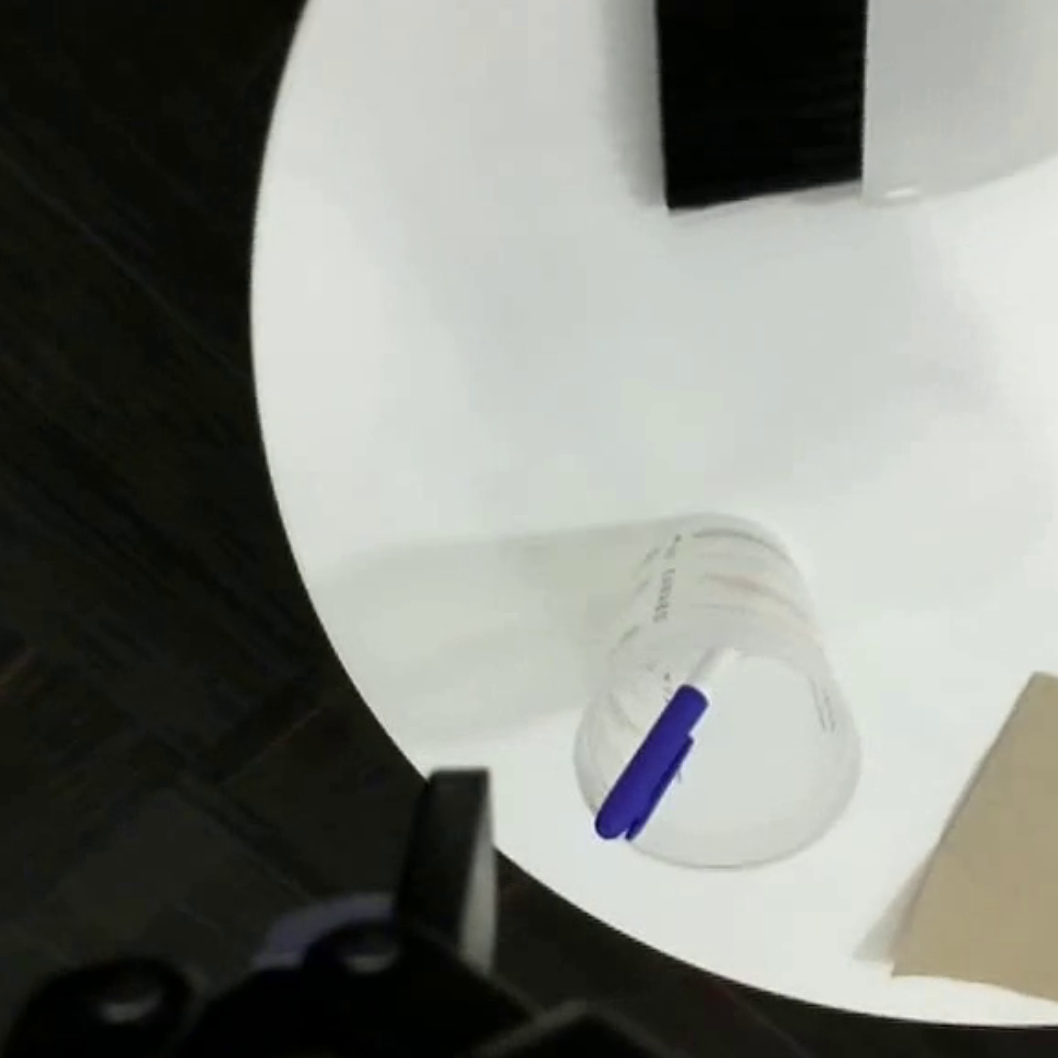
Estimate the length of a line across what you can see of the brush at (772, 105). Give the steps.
Real span ≈ 6.1 cm
Edges: (659, 105), (862, 105)
Apparent span = 862 − 659 = 203 px
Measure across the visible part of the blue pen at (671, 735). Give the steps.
Real span ≈ 7.1 cm
Edges: (608, 839), (722, 652)
Apparent span = √((722 − 608)² + (839 − 652)²) = 219 px
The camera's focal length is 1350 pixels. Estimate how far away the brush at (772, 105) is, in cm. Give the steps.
Distance = focal length × real span ÷ apparent span = 1350 × 6.1 ÷ 203 = 40.6 cm
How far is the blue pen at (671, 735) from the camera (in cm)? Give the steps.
Distance = focal length × real span ÷ apparent span = 1350 × 7.1 ÷ 219 = 43.8 cm
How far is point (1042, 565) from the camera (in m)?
0.508
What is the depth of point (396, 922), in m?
0.121
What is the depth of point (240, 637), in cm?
138.3
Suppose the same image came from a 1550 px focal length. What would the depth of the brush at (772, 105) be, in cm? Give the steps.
Distance = focal length × real span ÷ apparent span = 1550 × 6.1 ÷ 203 = 46.6 cm
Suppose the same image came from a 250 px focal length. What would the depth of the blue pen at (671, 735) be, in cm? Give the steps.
Distance = focal length × real span ÷ apparent span = 250 × 7.1 ÷ 219 = 8.1 cm
